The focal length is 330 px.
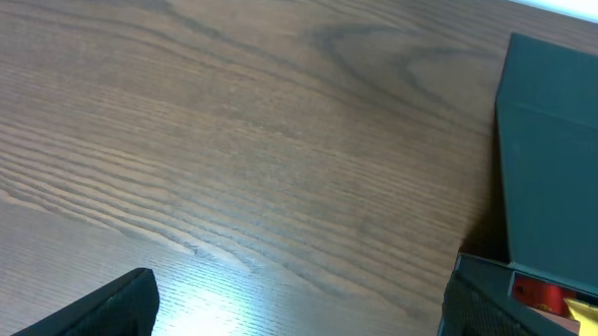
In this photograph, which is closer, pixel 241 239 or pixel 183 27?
pixel 241 239

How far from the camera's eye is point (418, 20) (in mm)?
359

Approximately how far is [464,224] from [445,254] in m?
0.036

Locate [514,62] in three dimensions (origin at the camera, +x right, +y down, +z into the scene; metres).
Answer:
(0.232, -0.114, 0.354)

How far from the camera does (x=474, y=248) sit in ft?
1.093

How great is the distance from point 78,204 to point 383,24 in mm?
373

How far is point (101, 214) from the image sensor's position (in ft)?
1.096

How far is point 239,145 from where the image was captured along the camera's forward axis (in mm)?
343

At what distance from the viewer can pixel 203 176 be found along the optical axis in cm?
33.9

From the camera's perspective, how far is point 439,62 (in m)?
0.354

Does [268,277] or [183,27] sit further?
[183,27]

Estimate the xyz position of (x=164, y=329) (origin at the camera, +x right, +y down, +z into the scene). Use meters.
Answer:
(-0.133, 0.160, 0.323)

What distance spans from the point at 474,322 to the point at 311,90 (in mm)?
297

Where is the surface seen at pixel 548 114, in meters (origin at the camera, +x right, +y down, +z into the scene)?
(0.262, -0.056, 0.344)

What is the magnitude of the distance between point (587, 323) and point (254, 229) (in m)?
0.312

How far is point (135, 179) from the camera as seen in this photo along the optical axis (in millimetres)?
338

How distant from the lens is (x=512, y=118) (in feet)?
1.104

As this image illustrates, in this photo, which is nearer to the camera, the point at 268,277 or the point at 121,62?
the point at 268,277

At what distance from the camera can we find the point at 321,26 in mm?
358

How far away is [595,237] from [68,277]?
48.5 centimetres

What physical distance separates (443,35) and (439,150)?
0.128 m
